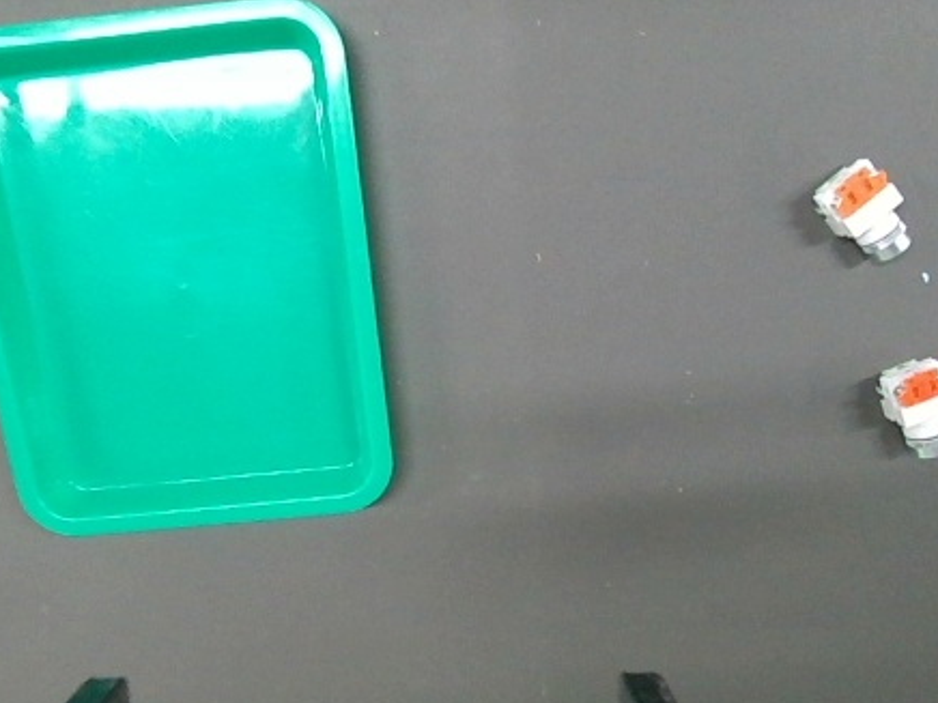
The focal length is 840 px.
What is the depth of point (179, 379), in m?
0.585
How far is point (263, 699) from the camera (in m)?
0.653
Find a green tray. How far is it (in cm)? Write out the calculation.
Pixel: (149, 168)
Opposite edges: (127, 15), (187, 525)
Span in the image = √((187 − 127)² + (525 − 15)²) = 514 px
Actual span ≈ 33.3 cm
Distance = focal length × actual span / span in the image = 840 × 33.3 / 514 = 54.4 cm
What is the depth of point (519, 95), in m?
0.535
